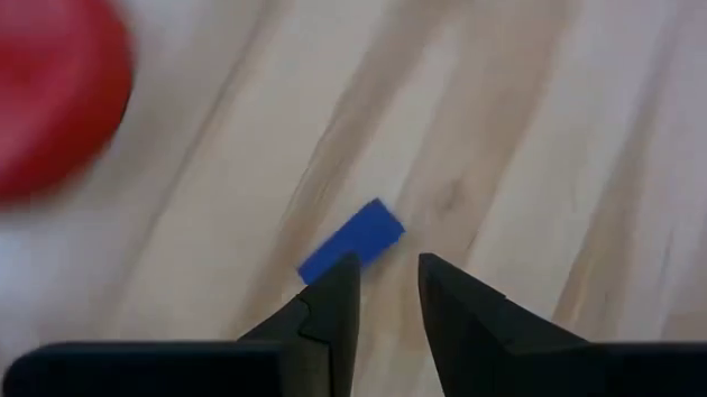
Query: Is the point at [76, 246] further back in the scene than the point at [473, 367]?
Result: yes
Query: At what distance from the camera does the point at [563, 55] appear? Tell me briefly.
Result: Roughly 17.6 cm from the viewpoint.
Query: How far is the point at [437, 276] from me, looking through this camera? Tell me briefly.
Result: About 8.7 cm.
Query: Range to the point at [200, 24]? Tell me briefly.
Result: That's 17.3 cm.
